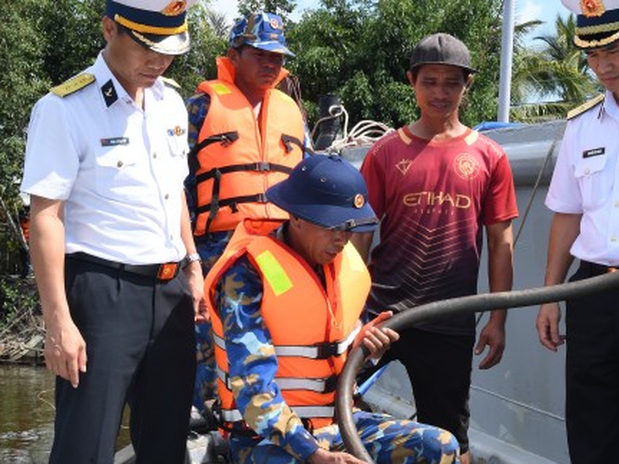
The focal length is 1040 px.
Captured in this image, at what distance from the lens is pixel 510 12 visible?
212 inches

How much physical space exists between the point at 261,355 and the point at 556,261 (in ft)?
3.50

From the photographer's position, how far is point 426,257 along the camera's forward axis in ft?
11.3

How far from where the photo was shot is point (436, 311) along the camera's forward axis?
273cm

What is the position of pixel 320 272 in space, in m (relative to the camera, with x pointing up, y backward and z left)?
(-0.12, -3.00, -0.03)

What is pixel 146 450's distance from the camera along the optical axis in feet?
9.88

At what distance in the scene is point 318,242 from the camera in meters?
2.92

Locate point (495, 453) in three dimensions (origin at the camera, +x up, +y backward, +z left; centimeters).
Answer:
(-100, -467, -84)

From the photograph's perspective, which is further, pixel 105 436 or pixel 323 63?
pixel 323 63

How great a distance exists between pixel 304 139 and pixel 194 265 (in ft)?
3.77

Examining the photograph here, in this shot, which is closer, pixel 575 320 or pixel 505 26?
pixel 575 320

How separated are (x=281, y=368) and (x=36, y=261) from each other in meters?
0.72

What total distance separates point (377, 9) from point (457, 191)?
55.7 ft

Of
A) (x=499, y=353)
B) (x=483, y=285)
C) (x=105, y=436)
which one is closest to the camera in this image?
(x=105, y=436)

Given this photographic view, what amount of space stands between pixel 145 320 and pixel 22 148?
17.2 metres

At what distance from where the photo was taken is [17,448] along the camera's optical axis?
44.8ft

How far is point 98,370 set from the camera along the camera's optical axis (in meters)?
2.81

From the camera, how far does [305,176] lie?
9.57 ft

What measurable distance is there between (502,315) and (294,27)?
57.4 feet

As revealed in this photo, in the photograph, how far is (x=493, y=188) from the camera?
3.52 meters

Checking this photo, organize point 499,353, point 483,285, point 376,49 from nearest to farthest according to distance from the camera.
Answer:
1. point 499,353
2. point 483,285
3. point 376,49

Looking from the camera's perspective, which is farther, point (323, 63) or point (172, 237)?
point (323, 63)

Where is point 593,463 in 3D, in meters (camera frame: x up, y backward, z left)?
(-0.68, -3.05, -0.84)
